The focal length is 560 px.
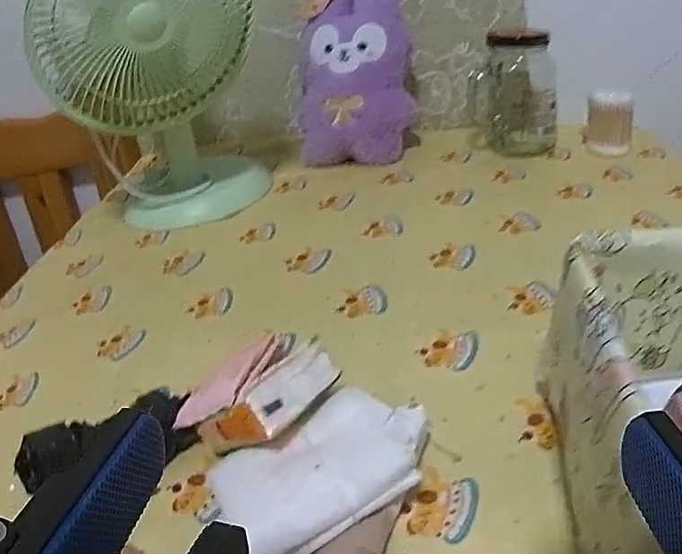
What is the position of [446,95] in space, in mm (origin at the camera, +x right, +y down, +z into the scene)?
(136, -238, 691)

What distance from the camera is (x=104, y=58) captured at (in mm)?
418

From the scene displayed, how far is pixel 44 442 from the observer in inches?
9.07

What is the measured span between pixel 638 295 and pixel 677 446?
16.5cm

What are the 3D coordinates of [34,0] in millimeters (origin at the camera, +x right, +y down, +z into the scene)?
(-269, -231, 381)

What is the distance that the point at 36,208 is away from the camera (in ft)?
2.69

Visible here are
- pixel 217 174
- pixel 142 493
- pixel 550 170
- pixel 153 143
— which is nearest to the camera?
pixel 142 493

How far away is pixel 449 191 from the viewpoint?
54.0 centimetres

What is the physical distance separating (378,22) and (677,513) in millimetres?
618

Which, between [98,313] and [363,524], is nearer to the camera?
[363,524]

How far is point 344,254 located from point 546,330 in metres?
0.18

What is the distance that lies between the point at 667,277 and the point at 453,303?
167 millimetres

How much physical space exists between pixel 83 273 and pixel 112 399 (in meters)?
0.20

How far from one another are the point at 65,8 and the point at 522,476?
48.3 centimetres

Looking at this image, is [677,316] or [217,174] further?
[217,174]

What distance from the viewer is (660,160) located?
549 mm

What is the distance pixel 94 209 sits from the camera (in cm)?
63.4

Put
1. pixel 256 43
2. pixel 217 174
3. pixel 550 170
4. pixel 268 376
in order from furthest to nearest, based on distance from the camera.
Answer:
1. pixel 256 43
2. pixel 217 174
3. pixel 550 170
4. pixel 268 376

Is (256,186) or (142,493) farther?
(256,186)

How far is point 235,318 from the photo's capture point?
397 millimetres

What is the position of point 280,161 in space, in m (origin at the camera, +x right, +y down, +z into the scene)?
(-0.077, -0.144, 0.686)

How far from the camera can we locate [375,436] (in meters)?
0.23

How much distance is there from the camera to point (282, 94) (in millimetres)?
716
